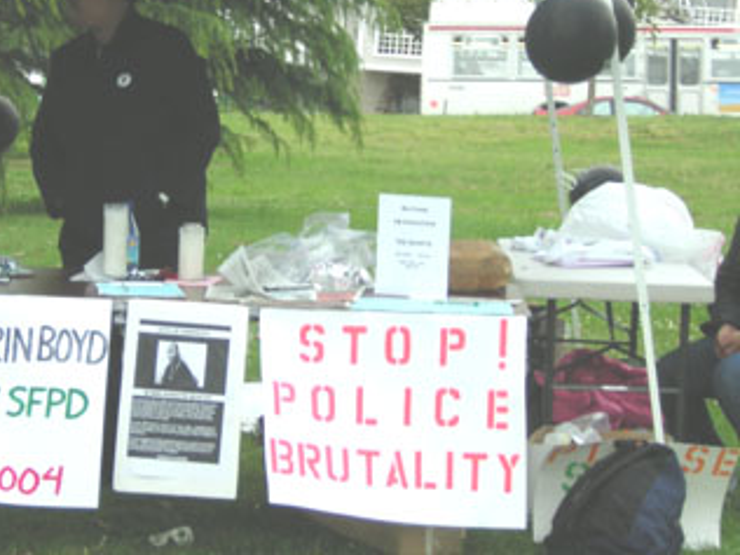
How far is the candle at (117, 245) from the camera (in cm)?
715.0
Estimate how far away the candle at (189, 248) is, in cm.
722.0
